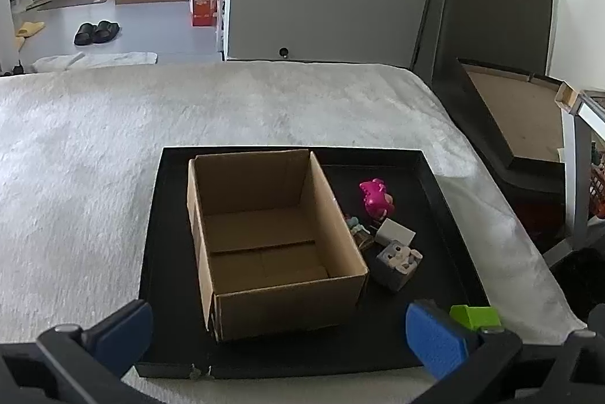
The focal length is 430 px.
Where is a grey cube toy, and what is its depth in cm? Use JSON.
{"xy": [395, 264], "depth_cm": 47.6}
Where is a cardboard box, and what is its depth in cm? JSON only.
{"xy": [281, 264], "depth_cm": 49.6}
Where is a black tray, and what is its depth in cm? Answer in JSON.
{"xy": [373, 341], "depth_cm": 43.9}
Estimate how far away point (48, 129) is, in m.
0.696
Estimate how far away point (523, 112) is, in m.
0.845
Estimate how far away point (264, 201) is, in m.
0.542
